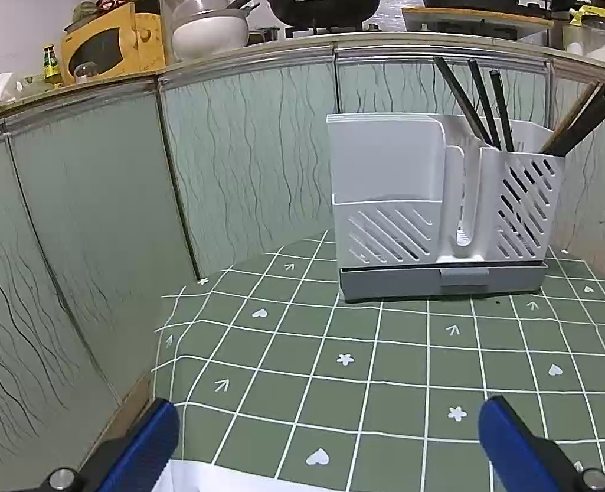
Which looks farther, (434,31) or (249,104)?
(434,31)

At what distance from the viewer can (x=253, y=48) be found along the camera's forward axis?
2.393 feet

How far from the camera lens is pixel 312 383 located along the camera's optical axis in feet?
0.933

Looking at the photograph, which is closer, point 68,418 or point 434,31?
point 68,418

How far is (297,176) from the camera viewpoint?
84.0 cm

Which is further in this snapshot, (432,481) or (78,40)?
(78,40)

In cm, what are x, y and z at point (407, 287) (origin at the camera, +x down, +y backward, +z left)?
(4.2, -36.2, -10.8)

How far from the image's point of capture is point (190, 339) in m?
0.346

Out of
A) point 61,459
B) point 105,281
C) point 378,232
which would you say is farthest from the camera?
point 105,281

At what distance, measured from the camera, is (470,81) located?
63.5 cm

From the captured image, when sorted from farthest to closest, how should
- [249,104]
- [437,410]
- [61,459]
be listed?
[249,104]
[61,459]
[437,410]

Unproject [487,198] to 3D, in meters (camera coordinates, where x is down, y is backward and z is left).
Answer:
(-0.052, -0.322, -0.178)

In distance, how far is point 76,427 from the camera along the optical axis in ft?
1.893

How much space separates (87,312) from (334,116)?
616 millimetres

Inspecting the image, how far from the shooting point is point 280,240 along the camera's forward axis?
93.2 cm

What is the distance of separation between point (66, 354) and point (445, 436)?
0.682 metres

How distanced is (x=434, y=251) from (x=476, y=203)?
6.5 cm

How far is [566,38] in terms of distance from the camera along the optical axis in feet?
2.033

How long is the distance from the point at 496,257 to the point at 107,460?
381 mm

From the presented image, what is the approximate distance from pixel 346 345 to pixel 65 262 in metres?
0.580

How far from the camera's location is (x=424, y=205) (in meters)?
0.330

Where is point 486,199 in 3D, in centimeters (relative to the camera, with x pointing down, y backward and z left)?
(-5.1, -32.3, -17.7)

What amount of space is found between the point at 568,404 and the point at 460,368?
0.103 meters
